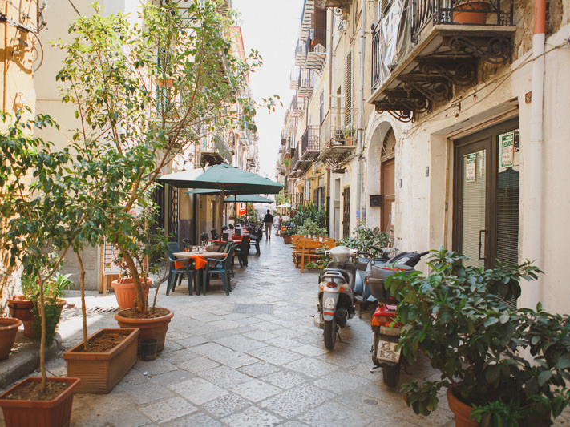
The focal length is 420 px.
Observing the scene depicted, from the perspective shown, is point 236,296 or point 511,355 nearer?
point 511,355

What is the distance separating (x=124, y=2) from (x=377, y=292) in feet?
27.0

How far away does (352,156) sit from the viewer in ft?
40.7

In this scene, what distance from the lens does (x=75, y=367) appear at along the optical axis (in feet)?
12.1

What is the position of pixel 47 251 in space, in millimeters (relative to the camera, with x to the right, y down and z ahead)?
(-4539, 720, 7990)

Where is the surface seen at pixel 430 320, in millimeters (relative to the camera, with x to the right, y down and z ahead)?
(907, 667, 2648)

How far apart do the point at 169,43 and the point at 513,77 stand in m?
3.93

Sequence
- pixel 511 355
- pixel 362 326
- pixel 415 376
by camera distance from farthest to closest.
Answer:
pixel 362 326, pixel 415 376, pixel 511 355

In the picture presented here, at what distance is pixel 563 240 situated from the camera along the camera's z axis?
369 centimetres

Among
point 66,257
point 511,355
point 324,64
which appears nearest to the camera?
point 511,355

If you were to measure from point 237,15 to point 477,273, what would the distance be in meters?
4.01

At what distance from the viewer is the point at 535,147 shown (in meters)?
3.94

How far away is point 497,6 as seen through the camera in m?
4.67

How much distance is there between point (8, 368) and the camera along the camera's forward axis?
3833 mm

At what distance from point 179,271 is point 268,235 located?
1716cm

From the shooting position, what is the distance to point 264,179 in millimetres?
9541

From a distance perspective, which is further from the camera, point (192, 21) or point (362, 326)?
point (362, 326)

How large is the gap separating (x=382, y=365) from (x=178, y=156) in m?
11.2

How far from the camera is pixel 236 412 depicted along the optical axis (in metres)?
3.40

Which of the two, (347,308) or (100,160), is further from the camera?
(347,308)

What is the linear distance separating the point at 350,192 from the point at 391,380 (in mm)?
9332

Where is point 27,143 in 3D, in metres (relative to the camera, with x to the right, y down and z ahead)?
(-2.27, -0.61, 3.68)

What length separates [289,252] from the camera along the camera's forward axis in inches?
677
